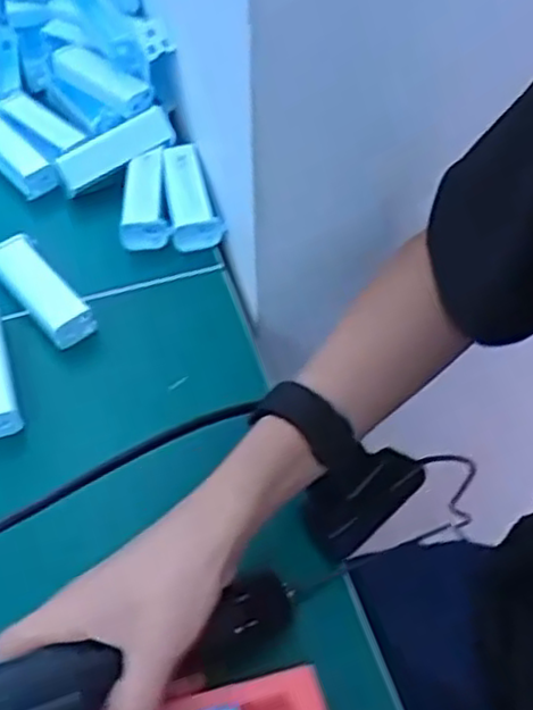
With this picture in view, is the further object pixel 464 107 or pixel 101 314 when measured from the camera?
pixel 464 107

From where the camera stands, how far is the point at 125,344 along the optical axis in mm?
583

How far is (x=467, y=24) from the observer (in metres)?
0.636

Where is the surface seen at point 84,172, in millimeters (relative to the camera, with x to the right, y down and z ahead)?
(-154, -154, 621)

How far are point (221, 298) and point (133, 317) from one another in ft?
0.232

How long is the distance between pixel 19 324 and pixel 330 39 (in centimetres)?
32.2

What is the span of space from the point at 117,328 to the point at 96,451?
0.101 metres

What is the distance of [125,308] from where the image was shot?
1.891 feet

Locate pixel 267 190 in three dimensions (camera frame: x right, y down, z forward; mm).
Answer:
(0, -112, 515)

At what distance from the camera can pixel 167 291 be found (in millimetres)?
584

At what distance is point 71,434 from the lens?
580mm

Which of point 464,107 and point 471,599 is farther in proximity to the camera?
point 464,107

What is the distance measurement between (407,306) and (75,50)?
0.437 metres

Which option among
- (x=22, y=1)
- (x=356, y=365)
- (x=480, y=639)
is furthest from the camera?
(x=22, y=1)

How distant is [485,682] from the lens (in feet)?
1.566

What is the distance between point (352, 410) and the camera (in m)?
0.418

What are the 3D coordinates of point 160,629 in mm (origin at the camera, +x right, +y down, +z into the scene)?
(-49, 125, 337)

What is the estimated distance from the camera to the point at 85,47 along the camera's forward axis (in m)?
0.685

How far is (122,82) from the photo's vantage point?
2.212 feet

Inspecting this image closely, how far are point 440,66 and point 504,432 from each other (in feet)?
1.139

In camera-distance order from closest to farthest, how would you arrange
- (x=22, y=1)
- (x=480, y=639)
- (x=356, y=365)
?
1. (x=356, y=365)
2. (x=480, y=639)
3. (x=22, y=1)

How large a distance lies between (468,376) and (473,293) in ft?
0.322

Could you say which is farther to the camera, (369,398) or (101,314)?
(101,314)
